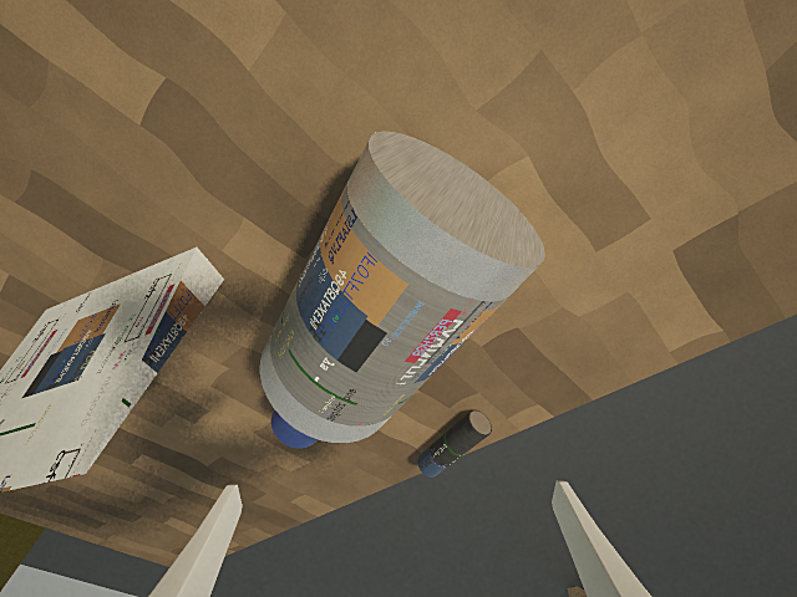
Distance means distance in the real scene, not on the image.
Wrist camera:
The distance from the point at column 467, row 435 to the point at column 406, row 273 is 173 mm.
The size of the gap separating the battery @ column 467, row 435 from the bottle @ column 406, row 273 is 70 mm.
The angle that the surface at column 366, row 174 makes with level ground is 66°.
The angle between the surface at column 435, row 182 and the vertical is 0°.
